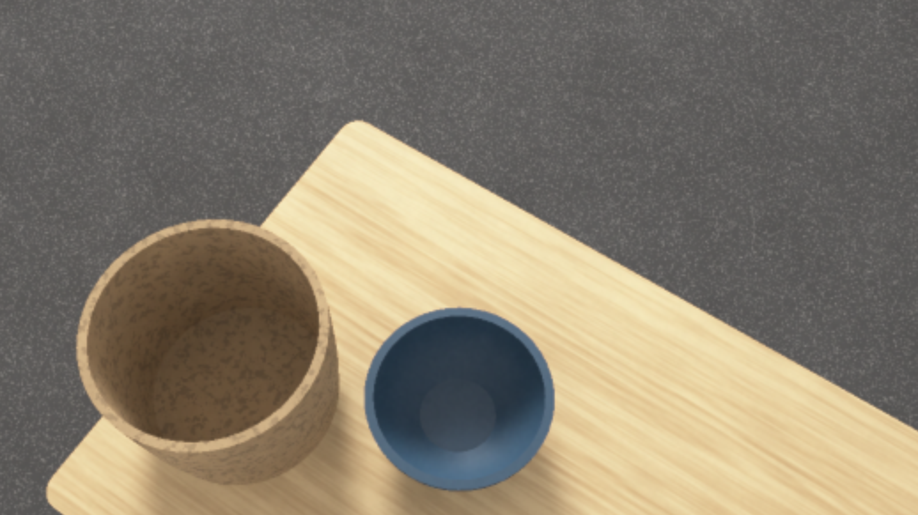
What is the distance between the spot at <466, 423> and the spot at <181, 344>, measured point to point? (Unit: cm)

16.3cm

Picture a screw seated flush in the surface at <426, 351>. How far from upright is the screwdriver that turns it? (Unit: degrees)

53 degrees

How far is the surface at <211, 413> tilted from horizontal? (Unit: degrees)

0 degrees

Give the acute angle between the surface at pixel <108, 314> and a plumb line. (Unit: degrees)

1 degree

